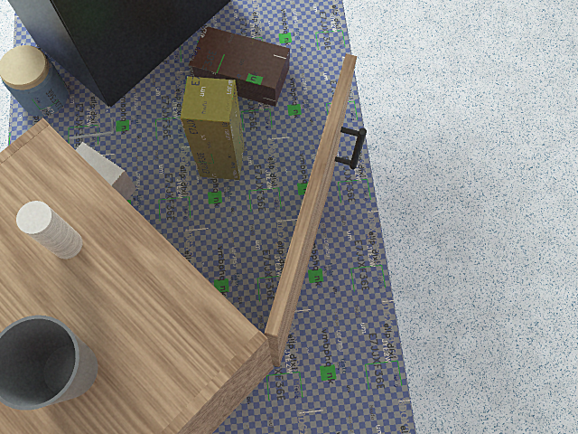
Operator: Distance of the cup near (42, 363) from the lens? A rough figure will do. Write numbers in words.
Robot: Five hundred sixty-four millimetres
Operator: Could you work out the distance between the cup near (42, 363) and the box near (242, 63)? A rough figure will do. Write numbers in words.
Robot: Six hundred forty-eight millimetres
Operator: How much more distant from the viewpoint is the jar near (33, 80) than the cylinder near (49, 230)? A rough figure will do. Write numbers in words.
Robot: Four hundred forty-one millimetres
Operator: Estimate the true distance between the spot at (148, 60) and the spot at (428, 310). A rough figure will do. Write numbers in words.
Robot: One thousand thirty-eight millimetres
